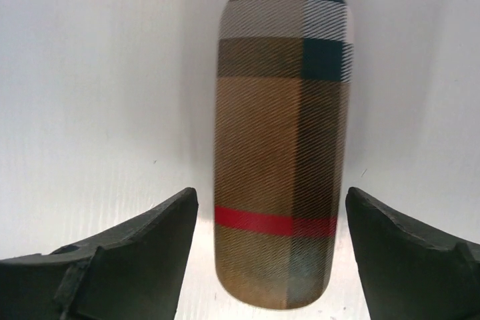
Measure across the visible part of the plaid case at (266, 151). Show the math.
Actual span: about 5.9 cm
Edges: (214, 149), (342, 156)
Span in pixels = sqrt((342 - 214)^2 + (156 - 149)^2) = 128 px
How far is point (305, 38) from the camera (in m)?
0.117
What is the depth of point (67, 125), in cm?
16.2
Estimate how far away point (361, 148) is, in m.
0.160
